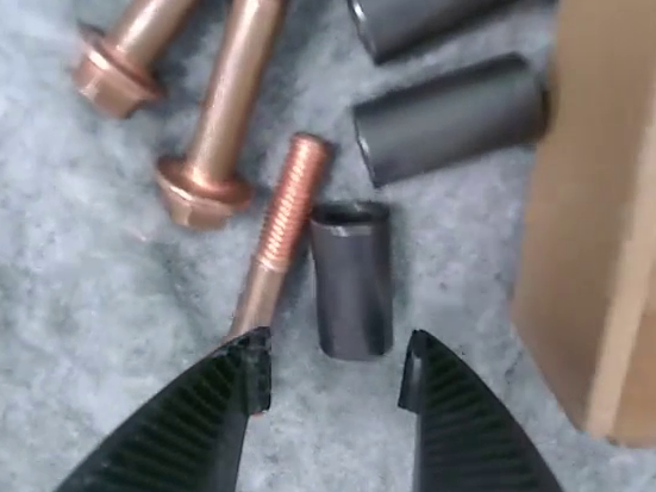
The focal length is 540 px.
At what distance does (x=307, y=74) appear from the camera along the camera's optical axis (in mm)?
118

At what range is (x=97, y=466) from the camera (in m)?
0.08

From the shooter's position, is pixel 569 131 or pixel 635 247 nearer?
pixel 635 247

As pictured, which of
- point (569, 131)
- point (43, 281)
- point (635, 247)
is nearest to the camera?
point (635, 247)

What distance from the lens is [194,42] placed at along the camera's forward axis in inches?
4.50

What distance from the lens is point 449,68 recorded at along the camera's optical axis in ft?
0.39

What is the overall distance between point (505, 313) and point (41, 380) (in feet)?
0.41

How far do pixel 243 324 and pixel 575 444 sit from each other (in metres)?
0.11

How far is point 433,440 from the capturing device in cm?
9.3

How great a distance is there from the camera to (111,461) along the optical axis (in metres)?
0.09

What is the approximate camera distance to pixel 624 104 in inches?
3.49

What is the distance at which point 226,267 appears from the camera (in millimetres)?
134

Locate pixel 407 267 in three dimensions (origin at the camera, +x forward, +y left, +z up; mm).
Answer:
(137, -20, -5)

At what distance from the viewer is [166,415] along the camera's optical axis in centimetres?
9.7

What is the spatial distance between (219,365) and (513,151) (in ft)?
0.27

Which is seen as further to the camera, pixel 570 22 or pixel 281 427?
pixel 281 427

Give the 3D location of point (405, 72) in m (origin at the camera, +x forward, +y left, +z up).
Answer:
(0.119, -0.017, 0.038)

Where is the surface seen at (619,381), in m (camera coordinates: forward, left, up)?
(0.099, -0.053, -0.025)

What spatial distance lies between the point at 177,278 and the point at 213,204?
2.9cm

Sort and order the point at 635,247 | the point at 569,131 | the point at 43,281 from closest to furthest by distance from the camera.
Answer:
the point at 635,247 → the point at 569,131 → the point at 43,281

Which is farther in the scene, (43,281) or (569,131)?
(43,281)

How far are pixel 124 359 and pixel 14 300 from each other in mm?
31

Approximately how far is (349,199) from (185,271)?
0.04 m
